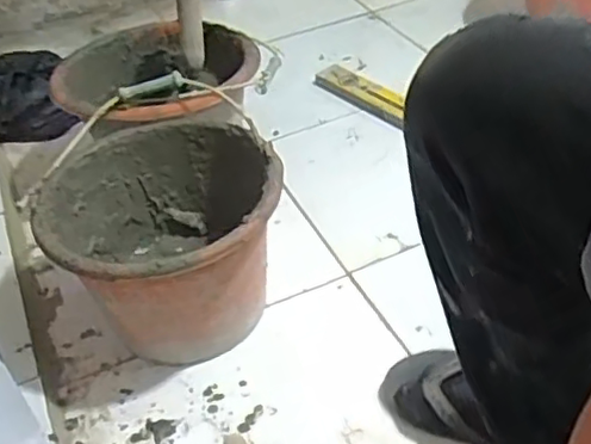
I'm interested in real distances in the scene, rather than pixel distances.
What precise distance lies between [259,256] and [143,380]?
0.660 ft

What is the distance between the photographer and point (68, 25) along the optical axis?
5.428 ft

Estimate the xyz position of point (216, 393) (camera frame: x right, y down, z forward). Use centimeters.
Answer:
(-8.9, 19.3, 82.4)

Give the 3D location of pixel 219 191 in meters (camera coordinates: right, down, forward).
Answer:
(-0.101, -0.041, 0.978)

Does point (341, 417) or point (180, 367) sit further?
point (180, 367)

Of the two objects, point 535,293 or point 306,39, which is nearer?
point 535,293

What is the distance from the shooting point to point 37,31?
64.18 inches

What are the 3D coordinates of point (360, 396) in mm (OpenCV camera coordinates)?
(71, 190, 790)

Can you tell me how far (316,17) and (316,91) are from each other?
0.27 m

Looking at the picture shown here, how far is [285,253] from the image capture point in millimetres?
951

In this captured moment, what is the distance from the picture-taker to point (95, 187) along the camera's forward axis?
0.91m

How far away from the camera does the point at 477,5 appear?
63.19 inches

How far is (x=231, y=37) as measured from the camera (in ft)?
3.67

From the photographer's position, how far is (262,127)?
1255mm

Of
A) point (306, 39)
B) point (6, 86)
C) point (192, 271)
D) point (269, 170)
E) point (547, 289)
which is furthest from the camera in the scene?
point (306, 39)

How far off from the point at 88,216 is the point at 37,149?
44.8cm

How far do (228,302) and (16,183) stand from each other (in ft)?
1.84

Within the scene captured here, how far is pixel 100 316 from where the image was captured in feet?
3.05

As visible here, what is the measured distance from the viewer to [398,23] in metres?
1.59

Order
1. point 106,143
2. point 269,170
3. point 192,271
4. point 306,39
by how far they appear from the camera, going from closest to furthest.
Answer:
point 192,271 < point 269,170 < point 106,143 < point 306,39

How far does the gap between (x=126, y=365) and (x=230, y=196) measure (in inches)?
10.28

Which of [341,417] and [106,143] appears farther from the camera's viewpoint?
[106,143]

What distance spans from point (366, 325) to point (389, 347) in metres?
0.05
